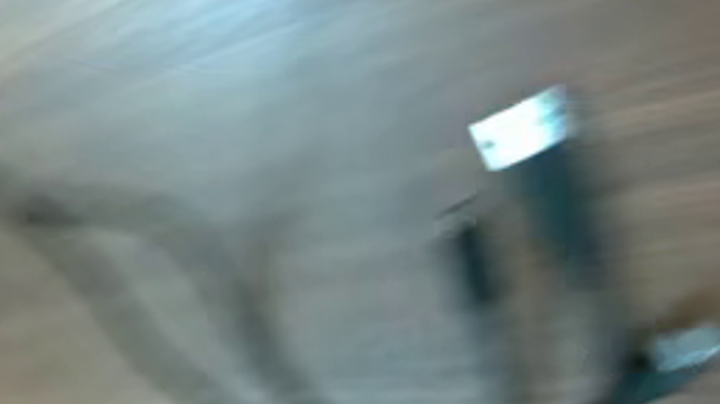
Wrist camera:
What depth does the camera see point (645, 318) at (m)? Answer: 0.239
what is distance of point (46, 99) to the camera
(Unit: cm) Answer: 29.8
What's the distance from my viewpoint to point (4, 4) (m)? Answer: 0.294
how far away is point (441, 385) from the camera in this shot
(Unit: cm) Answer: 26.8
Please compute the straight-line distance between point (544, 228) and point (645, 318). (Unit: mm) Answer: 32
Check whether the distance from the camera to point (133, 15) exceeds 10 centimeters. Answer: yes
